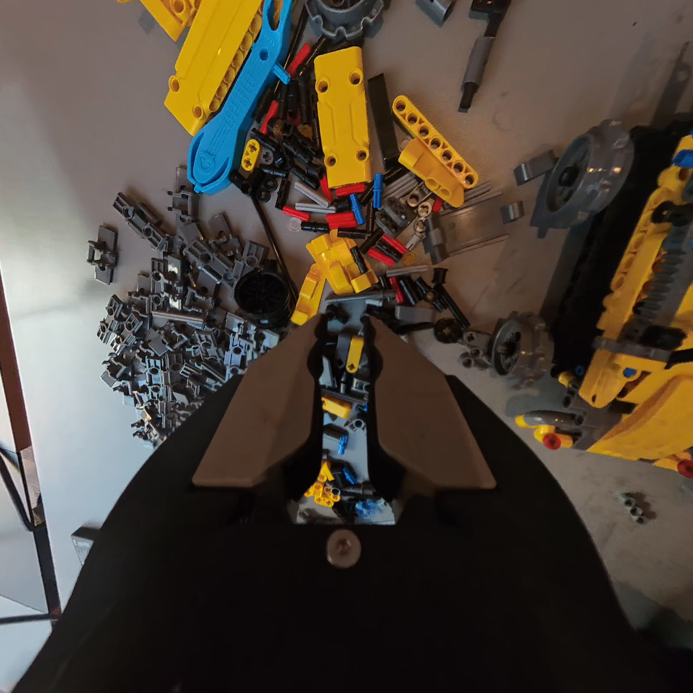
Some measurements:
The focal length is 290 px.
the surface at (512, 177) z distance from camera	146 mm
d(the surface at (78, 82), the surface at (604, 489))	405 mm
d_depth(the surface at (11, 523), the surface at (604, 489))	133 mm
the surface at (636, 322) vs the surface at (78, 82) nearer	The surface at (636, 322)
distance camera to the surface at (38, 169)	189 mm
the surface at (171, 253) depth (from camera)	186 mm
